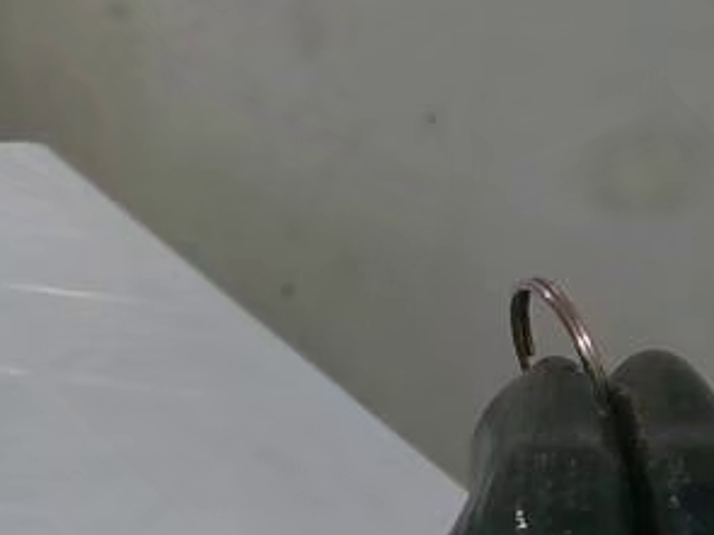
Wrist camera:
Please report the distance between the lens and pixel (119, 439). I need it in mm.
461 mm
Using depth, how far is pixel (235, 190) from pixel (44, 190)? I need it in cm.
15.2 cm
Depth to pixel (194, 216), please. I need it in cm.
95.6 cm
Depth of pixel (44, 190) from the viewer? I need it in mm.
868 mm
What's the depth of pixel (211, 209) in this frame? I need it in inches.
36.5 in
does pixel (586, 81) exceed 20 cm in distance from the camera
yes
